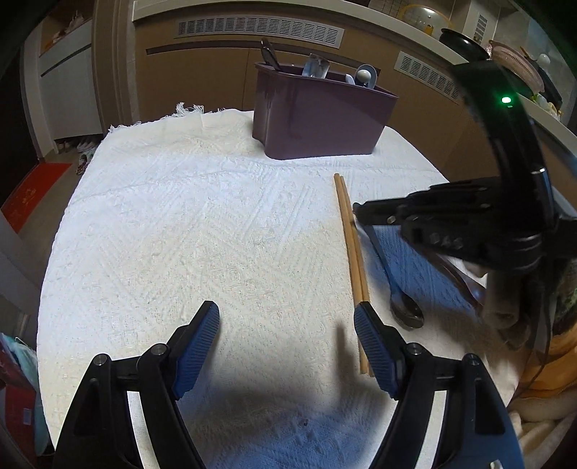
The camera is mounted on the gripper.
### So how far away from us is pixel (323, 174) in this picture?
roughly 244 millimeters

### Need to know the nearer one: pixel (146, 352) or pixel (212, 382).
pixel (146, 352)

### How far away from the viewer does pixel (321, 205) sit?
roughly 213 millimeters

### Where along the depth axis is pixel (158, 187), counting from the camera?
roughly 190 millimeters

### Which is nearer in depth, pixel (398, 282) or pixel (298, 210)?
pixel (398, 282)

